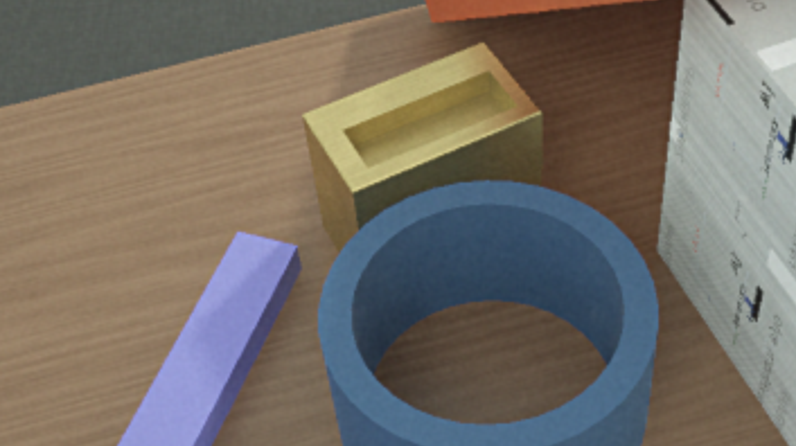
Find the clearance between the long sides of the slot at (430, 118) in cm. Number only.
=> 1.9
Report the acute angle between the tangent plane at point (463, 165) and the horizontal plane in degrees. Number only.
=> 90
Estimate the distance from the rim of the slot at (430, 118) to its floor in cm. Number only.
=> 0.9
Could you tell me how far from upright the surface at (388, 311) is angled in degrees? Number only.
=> 0
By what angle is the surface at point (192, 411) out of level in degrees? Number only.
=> 0
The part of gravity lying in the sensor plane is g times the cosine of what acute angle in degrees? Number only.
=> 50
